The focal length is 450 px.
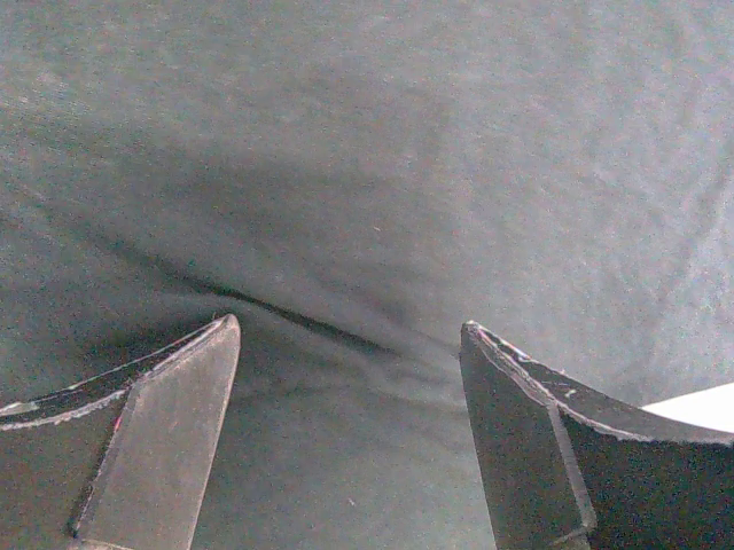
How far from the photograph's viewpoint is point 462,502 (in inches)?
9.80

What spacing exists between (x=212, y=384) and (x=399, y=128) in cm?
11.4

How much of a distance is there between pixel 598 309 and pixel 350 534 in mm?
190

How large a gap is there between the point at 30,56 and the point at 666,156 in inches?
12.24

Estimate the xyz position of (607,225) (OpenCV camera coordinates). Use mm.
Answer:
(138, -30, 255)

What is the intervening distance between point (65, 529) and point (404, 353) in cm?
14.5

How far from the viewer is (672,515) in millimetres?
51

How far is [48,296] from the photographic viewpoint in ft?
0.418

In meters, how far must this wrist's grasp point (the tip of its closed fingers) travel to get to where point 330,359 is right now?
0.036

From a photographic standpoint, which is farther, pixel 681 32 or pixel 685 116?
pixel 685 116

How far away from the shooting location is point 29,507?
0.062 metres

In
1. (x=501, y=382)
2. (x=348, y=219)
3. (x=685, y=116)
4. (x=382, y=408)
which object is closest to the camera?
(x=501, y=382)

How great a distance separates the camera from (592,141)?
23.1cm

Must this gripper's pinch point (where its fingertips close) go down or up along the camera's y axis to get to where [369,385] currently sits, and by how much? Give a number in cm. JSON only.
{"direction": "down", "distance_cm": 2.9}

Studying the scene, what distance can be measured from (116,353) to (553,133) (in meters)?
0.207

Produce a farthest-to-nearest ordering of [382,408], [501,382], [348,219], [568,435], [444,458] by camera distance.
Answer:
1. [444,458]
2. [382,408]
3. [348,219]
4. [501,382]
5. [568,435]

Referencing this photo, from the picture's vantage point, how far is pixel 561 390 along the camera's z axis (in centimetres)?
8.9

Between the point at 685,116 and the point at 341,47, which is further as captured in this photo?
the point at 685,116

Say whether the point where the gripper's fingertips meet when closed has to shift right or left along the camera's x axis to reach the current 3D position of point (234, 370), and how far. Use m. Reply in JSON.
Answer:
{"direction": "left", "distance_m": 0.037}

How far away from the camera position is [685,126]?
0.272 m

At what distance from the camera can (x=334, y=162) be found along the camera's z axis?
6.37 inches

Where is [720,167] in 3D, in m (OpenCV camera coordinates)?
(0.245, -0.076, 0.306)

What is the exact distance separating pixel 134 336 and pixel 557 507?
4.99 inches

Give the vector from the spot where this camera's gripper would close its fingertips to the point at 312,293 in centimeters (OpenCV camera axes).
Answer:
(-1.4, -1.2, 2.1)

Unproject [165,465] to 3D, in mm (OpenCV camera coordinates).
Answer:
(-44, 41, 97)

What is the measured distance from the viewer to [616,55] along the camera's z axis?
225mm

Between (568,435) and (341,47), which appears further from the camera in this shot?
(341,47)
